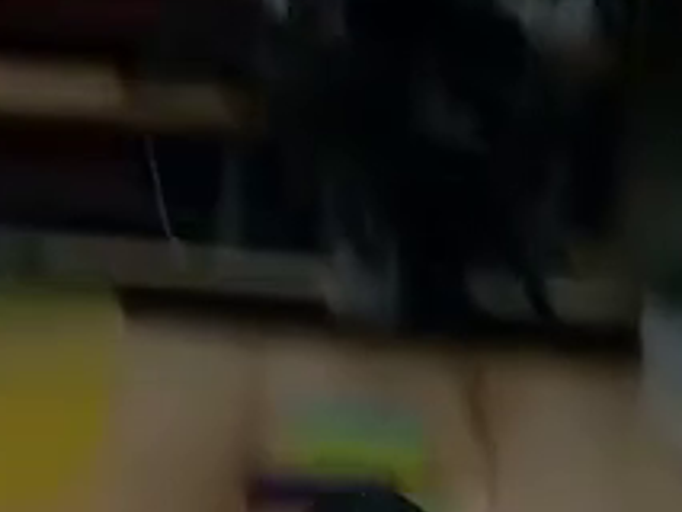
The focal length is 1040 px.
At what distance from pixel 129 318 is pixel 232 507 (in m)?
0.297

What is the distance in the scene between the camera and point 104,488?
50.2 cm

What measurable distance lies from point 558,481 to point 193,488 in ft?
0.630

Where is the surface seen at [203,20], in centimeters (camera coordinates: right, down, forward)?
(-43.4, -72.0, 327.0)

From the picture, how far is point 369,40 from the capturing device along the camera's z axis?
60.1cm

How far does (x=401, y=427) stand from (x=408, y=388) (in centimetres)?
6.2

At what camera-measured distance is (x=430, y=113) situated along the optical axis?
59.6 centimetres

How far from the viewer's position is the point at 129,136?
11.143ft

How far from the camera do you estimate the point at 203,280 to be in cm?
80.3

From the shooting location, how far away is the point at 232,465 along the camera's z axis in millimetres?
538

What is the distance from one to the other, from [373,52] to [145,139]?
2.802m

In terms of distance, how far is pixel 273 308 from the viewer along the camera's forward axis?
0.762 meters

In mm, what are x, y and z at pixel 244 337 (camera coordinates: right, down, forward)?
(-70, 59, 739)

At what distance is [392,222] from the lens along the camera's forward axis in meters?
0.763

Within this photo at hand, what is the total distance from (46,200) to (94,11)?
70.6cm

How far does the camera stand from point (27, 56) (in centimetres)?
347.5

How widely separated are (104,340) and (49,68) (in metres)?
2.991

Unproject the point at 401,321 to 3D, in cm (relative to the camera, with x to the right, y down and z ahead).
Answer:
(4.3, 4.9, 76.6)

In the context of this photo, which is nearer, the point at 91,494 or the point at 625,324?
the point at 91,494
